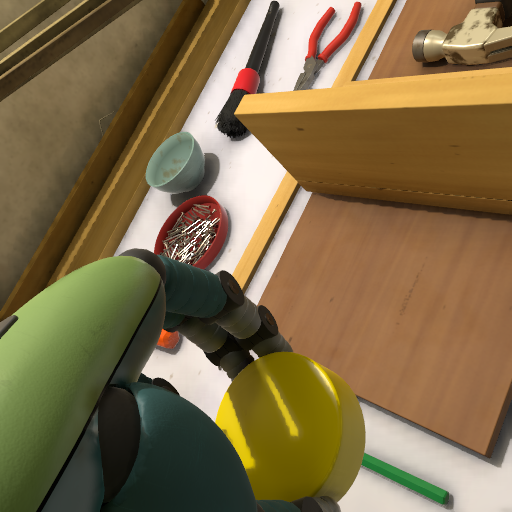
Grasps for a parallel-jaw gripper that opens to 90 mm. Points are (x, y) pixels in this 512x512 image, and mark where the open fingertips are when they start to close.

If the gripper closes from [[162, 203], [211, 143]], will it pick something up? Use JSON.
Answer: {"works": true}

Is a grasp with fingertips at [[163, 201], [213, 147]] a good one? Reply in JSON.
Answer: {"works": true}

